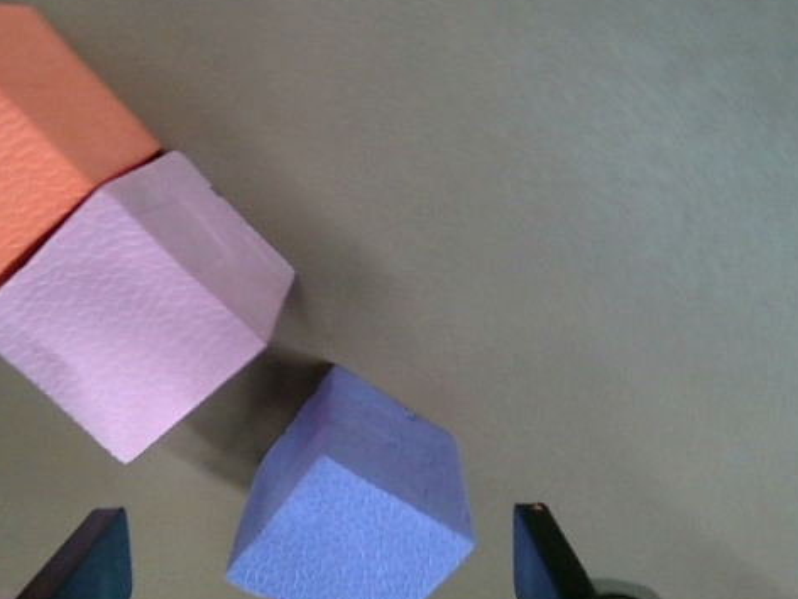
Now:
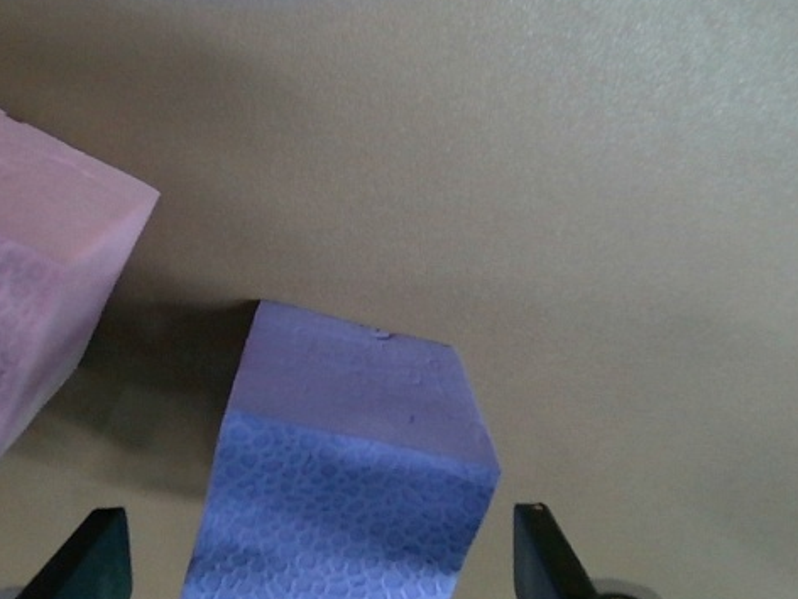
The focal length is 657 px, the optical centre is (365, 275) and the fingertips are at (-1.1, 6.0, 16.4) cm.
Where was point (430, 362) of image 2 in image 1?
[439, 447]
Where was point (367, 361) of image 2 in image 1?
[400, 435]
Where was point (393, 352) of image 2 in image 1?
[416, 432]
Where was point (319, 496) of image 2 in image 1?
[357, 524]
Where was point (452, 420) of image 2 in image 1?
[449, 499]
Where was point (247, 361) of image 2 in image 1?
[329, 416]
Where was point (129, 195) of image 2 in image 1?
[277, 271]
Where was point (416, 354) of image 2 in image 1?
[431, 438]
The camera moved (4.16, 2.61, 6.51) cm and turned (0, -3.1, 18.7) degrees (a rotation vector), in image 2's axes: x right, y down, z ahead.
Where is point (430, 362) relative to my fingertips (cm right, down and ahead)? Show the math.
In image 1: (439, 447)
Lens distortion: small
Corrected for the turn = (439, 447) rotated by (0, 3.1, -18.7) degrees = (527, 410)
Disparity in x = 527 - 430 = 97 px
Pixels from centre = 527 - 365 = 162 px
Depth = (focal length * move right - pixels from centre * move ahead) / disparity = (657 * 4.16 - 162 * 6.51) / 97 = (2733.12 - 1054.62) / 97 = 1678.5 / 97 = 17.3 cm
Right of the camera = (x - centre x) * depth / focal length = (430 - 365) * 17.3 / 657 = 1.7 cm
Down from the camera = (y - centre y) * depth / focal length = (362 - 275) * 17.3 / 657 = 2.3 cm
Offset = (right, down, depth) - fingertips = (1.7, 2.3, 17.3) - (-1.1, 6.0, 16.4) = (2.8, -3.7, 0.9) cm
Between the fingers? no
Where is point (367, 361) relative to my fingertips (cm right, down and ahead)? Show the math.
In image 1: (400, 435)
Lens distortion: small
Corrected for the turn = (400, 435) rotated by (0, 3.1, -18.7) degrees = (485, 410)
Disparity in x = 485 - 367 = 118 px
Pixels from centre = 485 - 365 = 120 px
Depth = (focal length * move right - pixels from centre * move ahead) / disparity = (657 * 4.16 - 120 * 6.51) / 118 = (2733.12 - 781.2) / 118 = 1951.92 / 118 = 16.5 cm
Right of the camera = (x - centre x) * depth / focal length = (367 - 365) * 16.5 / 657 = 0.1 cm
Down from the camera = (y - centre y) * depth / focal length = (361 - 275) * 16.5 / 657 = 2.2 cm
Offset = (right, down, depth) - fingertips = (0.1, 2.2, 16.5) - (-1.1, 6.0, 16.4) = (1.2, -3.8, 0.1) cm
Between the fingers? no
